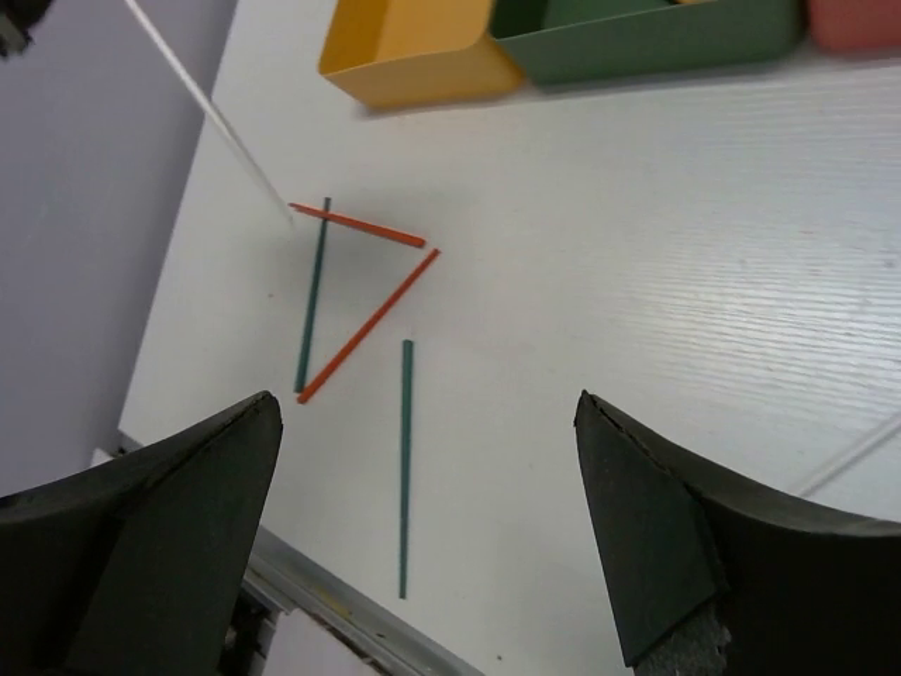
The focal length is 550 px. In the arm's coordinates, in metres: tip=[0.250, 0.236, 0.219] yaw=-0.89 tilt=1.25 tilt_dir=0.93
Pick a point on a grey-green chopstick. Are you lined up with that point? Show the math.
Grey-green chopstick: pixel (311, 295)
Going straight down, the gripper lands at: (656, 458)
Offset right in the image ≈ -0.300 m
Offset up in the image ≈ 0.160 m
Image right, in the arm's axes = (cos(yaw), sin(yaw)) = (cos(-0.89), sin(-0.89)) = (0.629, -0.777)
Image up, in the arm's axes = (-sin(yaw), cos(yaw)) = (0.777, 0.629)
Move = offset right * image right + offset up * image up = -0.300 * (0.629, -0.777) + 0.160 * (0.777, 0.629) = (-0.064, 0.334) m
Goal = tip + move = (0.250, 0.236) + (-0.064, 0.334) = (0.186, 0.570) m
Distance to move = sqrt((-0.064)^2 + 0.334^2) = 0.340 m
Lined up (within 0.02 m)? 0.340 >= 0.02, so no
